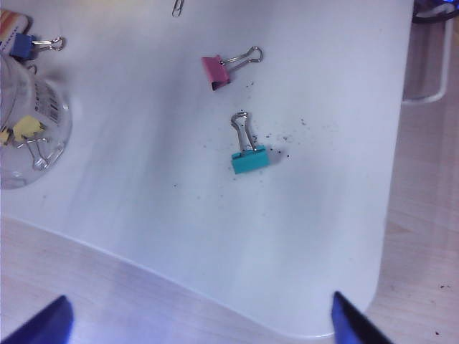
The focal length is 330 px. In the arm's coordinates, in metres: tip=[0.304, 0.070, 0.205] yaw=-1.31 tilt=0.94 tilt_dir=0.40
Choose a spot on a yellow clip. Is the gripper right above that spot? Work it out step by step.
Yellow clip: pixel (29, 125)
Going straight down, the gripper lands at: (259, 299)
Error right in the image ≈ -0.168 m
Error up in the image ≈ 0.119 m
Image right, in the arm's axes = (cos(yaw), sin(yaw)) = (cos(-1.31), sin(-1.31)) = (0.258, -0.966)
Image up, in the arm's axes = (-sin(yaw), cos(yaw)) = (0.966, 0.258)
Move = error right * image right + error up * image up = -0.168 * (0.258, -0.966) + 0.119 * (0.966, 0.258) = (0.072, 0.193) m
Goal = tip + move = (0.304, 0.070) + (0.072, 0.193) = (0.376, 0.263) m
Length of the move = sqrt(0.072^2 + 0.193^2) = 0.206 m
Lined up (within 0.02 m)? 0.206 >= 0.02, so no
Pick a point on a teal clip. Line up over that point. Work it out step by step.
Teal clip: pixel (247, 160)
Going straight down, the gripper lands at: (259, 299)
Error right in the image ≈ -0.004 m
Error up in the image ≈ 0.090 m
Image right, in the arm's axes = (cos(yaw), sin(yaw)) = (cos(-1.31), sin(-1.31)) = (0.258, -0.966)
Image up, in the arm's axes = (-sin(yaw), cos(yaw)) = (0.966, 0.258)
Move = error right * image right + error up * image up = -0.004 * (0.258, -0.966) + 0.090 * (0.966, 0.258) = (0.086, 0.027) m
Goal = tip + move = (0.304, 0.070) + (0.086, 0.027) = (0.390, 0.097) m
Length of the move = sqrt(0.086^2 + 0.027^2) = 0.090 m
Already lined up (within 0.02 m)? 0.090 >= 0.02, so no
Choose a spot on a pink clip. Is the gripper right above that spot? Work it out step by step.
Pink clip: pixel (217, 73)
Going straight down, the gripper lands at: (259, 299)
Error right in the image ≈ -0.029 m
Error up in the image ≈ 0.167 m
Image right, in the arm's axes = (cos(yaw), sin(yaw)) = (cos(-1.31), sin(-1.31)) = (0.258, -0.966)
Image up, in the arm's axes = (-sin(yaw), cos(yaw)) = (0.966, 0.258)
Move = error right * image right + error up * image up = -0.029 * (0.258, -0.966) + 0.167 * (0.966, 0.258) = (0.154, 0.071) m
Goal = tip + move = (0.304, 0.070) + (0.154, 0.071) = (0.458, 0.141) m
Length of the move = sqrt(0.154^2 + 0.071^2) = 0.170 m
Lined up (within 0.02 m)? 0.170 >= 0.02, so no
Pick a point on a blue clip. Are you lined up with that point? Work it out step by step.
Blue clip: pixel (26, 46)
Going straight down, the gripper lands at: (259, 299)
Error right in the image ≈ -0.217 m
Error up in the image ≈ 0.219 m
Image right, in the arm's axes = (cos(yaw), sin(yaw)) = (cos(-1.31), sin(-1.31)) = (0.258, -0.966)
Image up, in the arm's axes = (-sin(yaw), cos(yaw)) = (0.966, 0.258)
Move = error right * image right + error up * image up = -0.217 * (0.258, -0.966) + 0.219 * (0.966, 0.258) = (0.156, 0.266) m
Goal = tip + move = (0.304, 0.070) + (0.156, 0.266) = (0.460, 0.336) m
Length of the move = sqrt(0.156^2 + 0.266^2) = 0.308 m
Lined up (within 0.02 m)? 0.308 >= 0.02, so no
